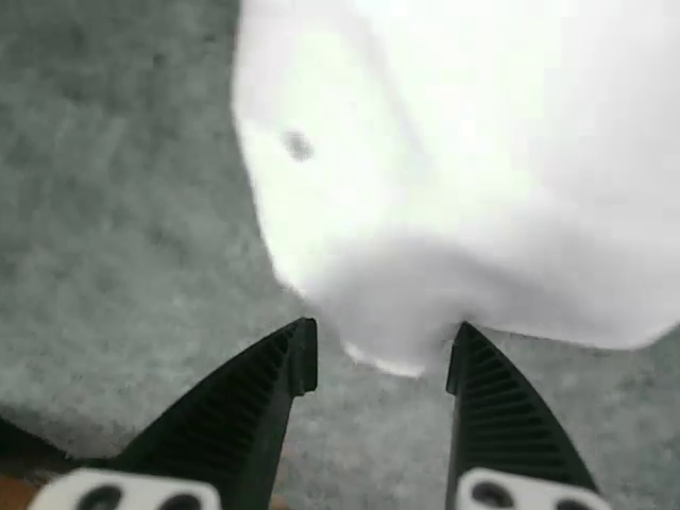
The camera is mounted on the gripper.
> If I'm looking through this camera, how far away is the spot at pixel [308, 47]?
8.9 cm
> how far the spot at pixel [564, 446] from the white cloth at [457, 159]
5.7 cm
> Camera-to-white cloth at [457, 159] range?
10.1 cm
> If I'm looking through this camera, how far away is the spot at pixel [116, 172]?
11.1 cm
> How much distance separates the camera from the spot at pixel [548, 327]?
12.7 cm
> What's the z-distance of the spot at pixel [564, 446] from the camera?
8.1 cm
